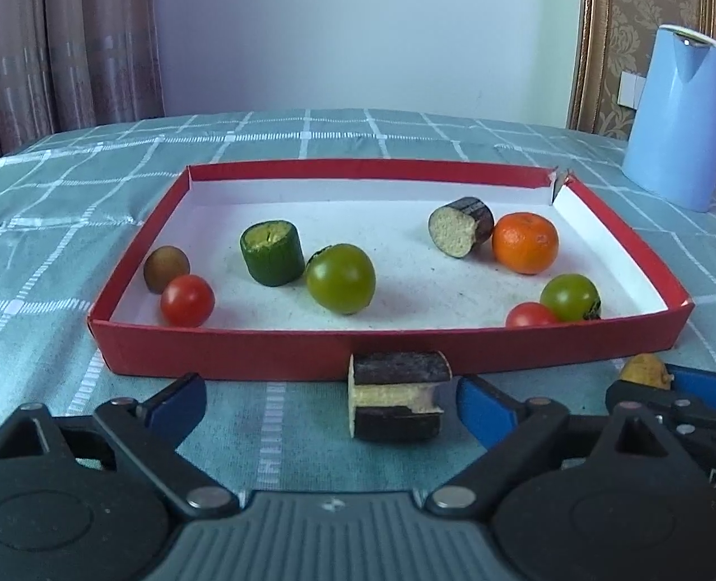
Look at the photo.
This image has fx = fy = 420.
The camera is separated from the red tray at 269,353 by 0.164 metres.
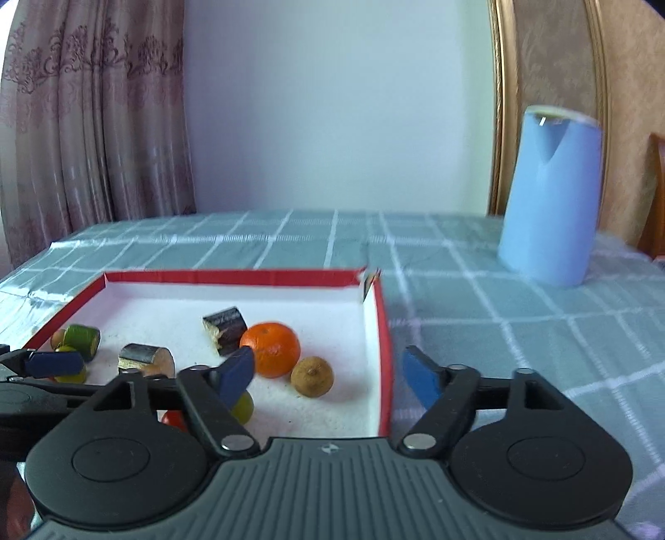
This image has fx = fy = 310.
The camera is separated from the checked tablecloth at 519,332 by 0.257 metres.
